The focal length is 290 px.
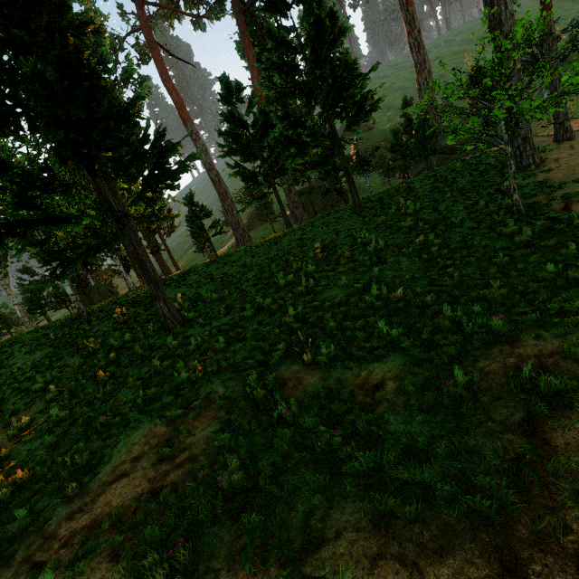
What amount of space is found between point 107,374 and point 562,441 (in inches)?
430

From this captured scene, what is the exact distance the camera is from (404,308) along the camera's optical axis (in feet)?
23.9

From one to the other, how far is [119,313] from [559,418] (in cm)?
1493

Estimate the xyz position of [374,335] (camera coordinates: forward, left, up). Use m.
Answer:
(6.48, -1.89, -1.02)

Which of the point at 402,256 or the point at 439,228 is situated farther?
the point at 439,228

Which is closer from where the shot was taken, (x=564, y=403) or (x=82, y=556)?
(x=564, y=403)

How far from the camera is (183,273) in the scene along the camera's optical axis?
1720 centimetres

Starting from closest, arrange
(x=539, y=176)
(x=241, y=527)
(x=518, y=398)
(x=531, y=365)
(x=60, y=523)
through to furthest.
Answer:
(x=241, y=527)
(x=518, y=398)
(x=531, y=365)
(x=60, y=523)
(x=539, y=176)

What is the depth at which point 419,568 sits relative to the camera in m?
2.43

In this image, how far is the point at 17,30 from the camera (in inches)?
286

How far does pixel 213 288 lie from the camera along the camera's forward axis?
1445 centimetres

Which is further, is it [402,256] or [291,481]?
[402,256]

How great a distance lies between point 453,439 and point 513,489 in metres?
0.73

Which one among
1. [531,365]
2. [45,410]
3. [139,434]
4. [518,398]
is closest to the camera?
[518,398]

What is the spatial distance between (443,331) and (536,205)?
7.22m

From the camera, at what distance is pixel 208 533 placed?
11.5ft

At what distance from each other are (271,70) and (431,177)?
10.5 meters

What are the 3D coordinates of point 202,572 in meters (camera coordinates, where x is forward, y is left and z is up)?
(3.06, 0.92, -2.99)

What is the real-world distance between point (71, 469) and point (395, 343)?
7283 mm

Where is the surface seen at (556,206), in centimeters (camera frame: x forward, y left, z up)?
(907, -838, 259)

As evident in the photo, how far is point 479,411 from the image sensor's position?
374 cm

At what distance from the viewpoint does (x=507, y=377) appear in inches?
158

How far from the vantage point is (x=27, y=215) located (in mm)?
7707
